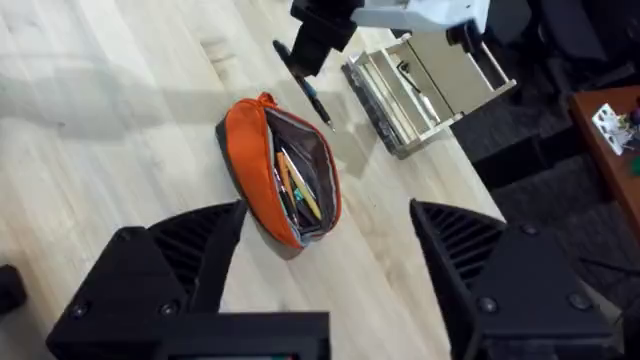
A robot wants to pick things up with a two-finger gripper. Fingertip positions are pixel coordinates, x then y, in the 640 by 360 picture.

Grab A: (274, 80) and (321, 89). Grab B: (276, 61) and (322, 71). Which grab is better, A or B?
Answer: B

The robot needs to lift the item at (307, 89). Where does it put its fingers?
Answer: [[273, 43], [327, 85]]

